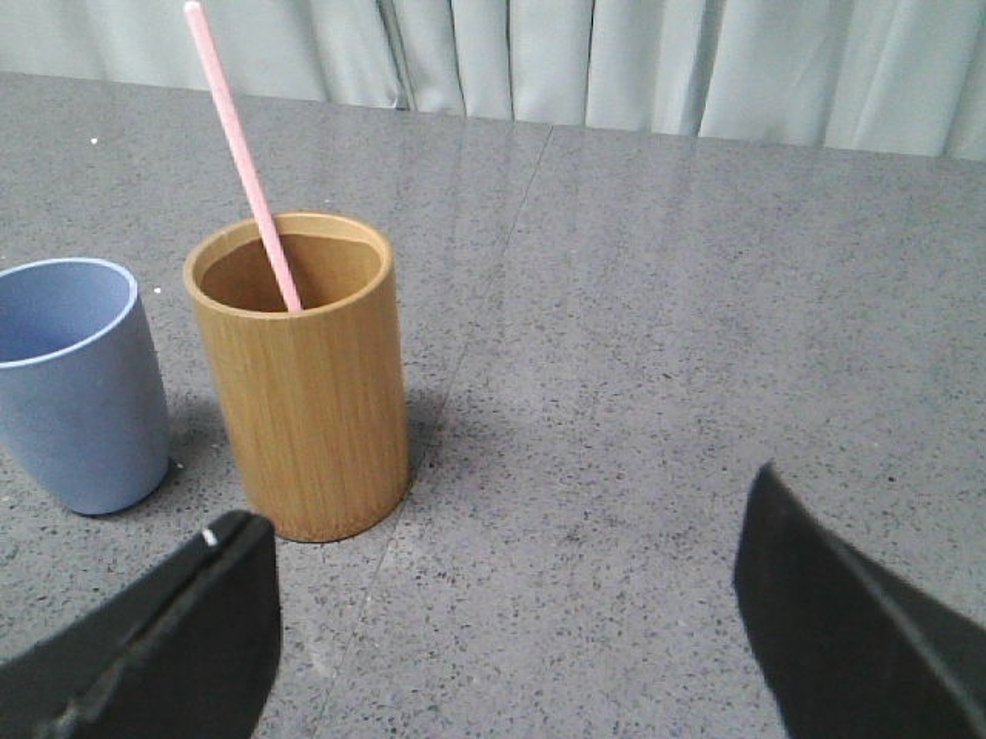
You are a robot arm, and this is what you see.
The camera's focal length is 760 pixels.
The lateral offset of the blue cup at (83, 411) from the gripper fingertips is 17.2 centimetres to the left.
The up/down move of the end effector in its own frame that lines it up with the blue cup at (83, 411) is 6.4 centimetres down.
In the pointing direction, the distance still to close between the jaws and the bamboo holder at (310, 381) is 17.7 centimetres.
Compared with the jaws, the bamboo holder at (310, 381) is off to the left.
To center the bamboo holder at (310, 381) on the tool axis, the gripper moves 7.4 centimetres to the left and 4.5 centimetres down.
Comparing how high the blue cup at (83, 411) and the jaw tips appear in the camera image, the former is higher.
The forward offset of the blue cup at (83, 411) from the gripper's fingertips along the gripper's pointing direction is 19.0 centimetres.
